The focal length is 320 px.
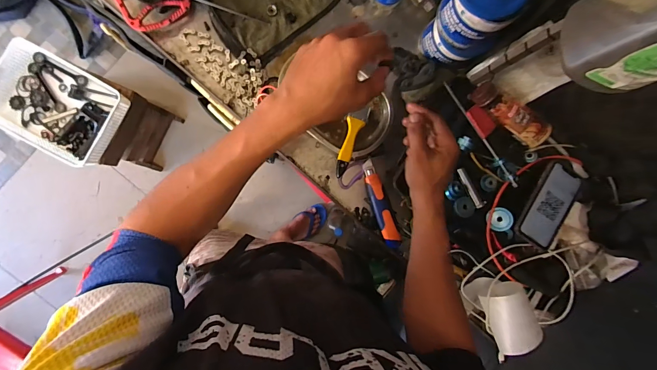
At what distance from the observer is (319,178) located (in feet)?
2.03

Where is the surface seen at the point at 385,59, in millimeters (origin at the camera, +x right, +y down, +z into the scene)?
(65, -147, 381)

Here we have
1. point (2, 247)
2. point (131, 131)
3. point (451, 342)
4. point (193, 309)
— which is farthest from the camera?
point (2, 247)

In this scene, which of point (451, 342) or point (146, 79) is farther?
point (146, 79)

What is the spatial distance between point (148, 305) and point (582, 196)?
2.305 ft

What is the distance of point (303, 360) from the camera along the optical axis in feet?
0.82

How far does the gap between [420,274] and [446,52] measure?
1.251 ft

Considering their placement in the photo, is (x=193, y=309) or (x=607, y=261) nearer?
(x=193, y=309)

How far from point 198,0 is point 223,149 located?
0.38m

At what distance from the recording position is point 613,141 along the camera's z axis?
582 millimetres

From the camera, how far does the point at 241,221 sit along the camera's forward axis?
145.9cm

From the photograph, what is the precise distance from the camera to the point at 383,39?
35.1cm

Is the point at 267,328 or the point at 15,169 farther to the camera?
the point at 15,169

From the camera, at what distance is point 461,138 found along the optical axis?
599mm

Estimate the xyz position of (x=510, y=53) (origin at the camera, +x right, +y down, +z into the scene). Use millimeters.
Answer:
(276, -201, 508)

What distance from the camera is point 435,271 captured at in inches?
18.10

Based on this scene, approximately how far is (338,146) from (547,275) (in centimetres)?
44.7

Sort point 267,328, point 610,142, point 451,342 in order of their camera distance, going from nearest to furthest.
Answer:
point 267,328, point 451,342, point 610,142

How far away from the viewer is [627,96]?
0.52 m

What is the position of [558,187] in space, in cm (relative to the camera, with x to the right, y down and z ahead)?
(40.5, 0.4, 59.6)

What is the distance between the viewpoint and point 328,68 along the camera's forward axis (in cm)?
31.8

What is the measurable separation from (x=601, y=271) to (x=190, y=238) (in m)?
0.70

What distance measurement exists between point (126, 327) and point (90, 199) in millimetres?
1409
